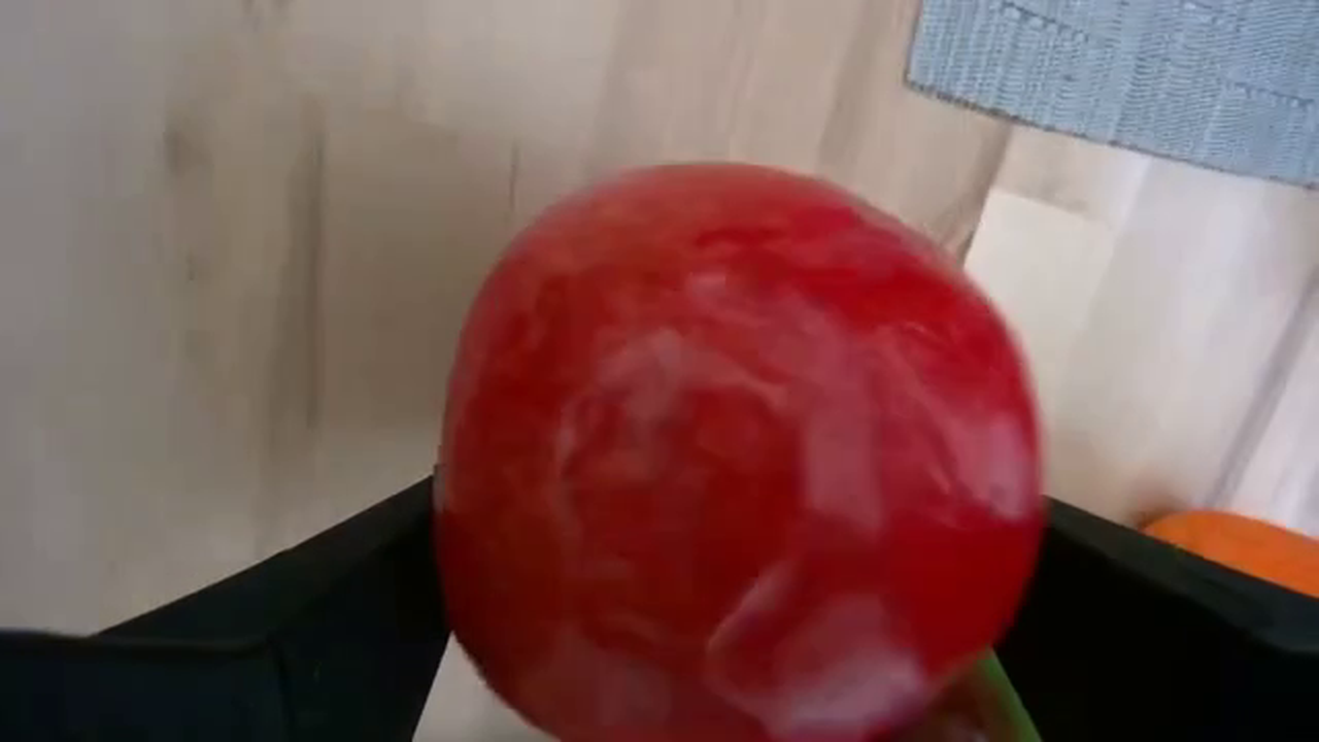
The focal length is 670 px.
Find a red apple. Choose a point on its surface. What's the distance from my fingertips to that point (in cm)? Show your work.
Where the fingertips would meet: pixel (721, 489), depth ≈ 10.9 cm
Red apple: pixel (738, 503), depth ≈ 6.2 cm
Forward = object depth − fingertip depth = 6.2 − 10.9 = -4.7 cm
Right of the fingertips ≈ -0.3 cm
Down from the fingertips ≈ -0.7 cm
Distance = √(forward² + right² + down²) = √((-4.7)² + (-0.3)² + (-0.7)²) = 4.8 cm
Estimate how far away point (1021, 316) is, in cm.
16.6
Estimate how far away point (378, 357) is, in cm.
11.8
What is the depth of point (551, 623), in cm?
6.7
